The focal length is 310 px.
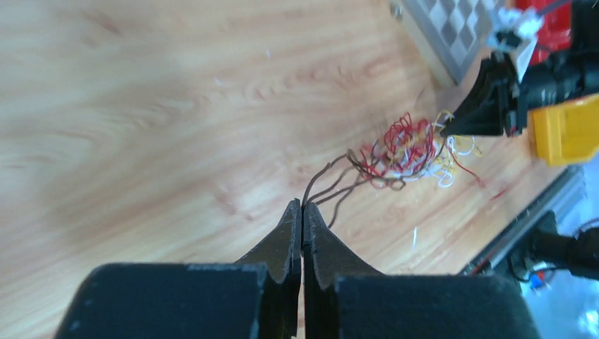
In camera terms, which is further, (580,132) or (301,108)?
(580,132)

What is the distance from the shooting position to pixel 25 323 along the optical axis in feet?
0.748

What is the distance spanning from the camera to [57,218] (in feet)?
0.773

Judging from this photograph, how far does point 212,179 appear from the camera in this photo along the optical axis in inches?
11.67

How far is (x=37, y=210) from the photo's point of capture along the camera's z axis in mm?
229

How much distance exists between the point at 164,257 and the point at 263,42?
23.4cm

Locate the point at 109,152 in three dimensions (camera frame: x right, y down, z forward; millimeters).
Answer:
(-163, -17, 252)

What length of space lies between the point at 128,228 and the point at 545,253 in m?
0.720

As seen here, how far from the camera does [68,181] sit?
0.782 ft

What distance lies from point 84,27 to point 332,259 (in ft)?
0.918

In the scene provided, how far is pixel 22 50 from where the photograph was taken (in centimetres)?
22.2

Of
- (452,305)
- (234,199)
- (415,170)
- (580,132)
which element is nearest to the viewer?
(452,305)

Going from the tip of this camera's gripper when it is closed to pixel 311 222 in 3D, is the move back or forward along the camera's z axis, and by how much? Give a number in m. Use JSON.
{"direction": "back", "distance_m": 0.038}

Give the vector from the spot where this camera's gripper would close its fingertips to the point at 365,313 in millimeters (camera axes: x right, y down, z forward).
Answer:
(8, -3, -118)

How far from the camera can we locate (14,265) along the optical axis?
0.224 meters

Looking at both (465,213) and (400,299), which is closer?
(400,299)

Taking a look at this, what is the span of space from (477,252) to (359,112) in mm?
358

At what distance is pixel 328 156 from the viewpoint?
36.6 centimetres

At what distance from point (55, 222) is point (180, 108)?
0.134 metres

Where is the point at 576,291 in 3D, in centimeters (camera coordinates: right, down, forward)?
(69.2, 30.4, 77.0)

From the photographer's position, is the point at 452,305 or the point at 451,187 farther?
the point at 451,187

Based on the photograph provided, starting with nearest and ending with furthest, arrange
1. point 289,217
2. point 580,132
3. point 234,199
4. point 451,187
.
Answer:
point 289,217 → point 234,199 → point 451,187 → point 580,132

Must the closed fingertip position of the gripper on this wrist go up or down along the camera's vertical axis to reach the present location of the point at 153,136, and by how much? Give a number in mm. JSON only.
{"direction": "up", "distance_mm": 49}

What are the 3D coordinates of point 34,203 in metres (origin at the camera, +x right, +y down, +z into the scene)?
(-0.205, 0.024, 0.228)

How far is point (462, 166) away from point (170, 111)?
0.450 m

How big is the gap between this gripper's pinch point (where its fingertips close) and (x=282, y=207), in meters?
0.190

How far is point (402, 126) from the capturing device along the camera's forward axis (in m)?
0.425
